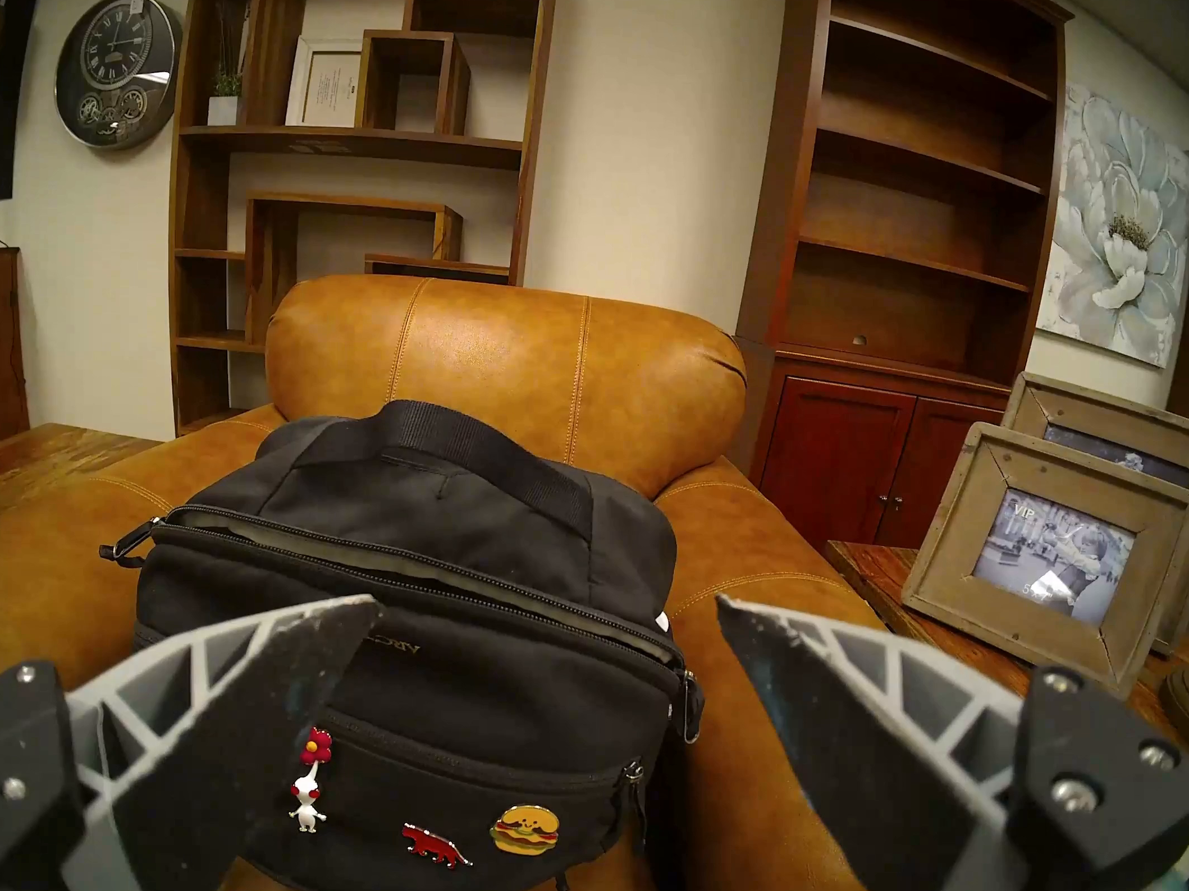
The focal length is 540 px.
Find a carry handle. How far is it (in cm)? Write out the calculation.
Pixel: (424, 427)
Edge pixels: (327, 426), (590, 494)
Size in pixels = √((590 − 327)² + (494 − 426)²) = 272 px
True size ≈ 12.7 cm
Distance from the camera = focal length × true size ÷ size in pixels = 540 × 12.7 ÷ 272 = 25.2 cm
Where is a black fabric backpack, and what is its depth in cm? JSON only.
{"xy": [479, 756], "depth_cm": 21.2}
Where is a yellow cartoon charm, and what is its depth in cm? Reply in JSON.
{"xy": [524, 829], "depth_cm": 21.3}
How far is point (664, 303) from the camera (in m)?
1.837
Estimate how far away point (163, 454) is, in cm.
69.8
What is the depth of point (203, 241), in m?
1.703
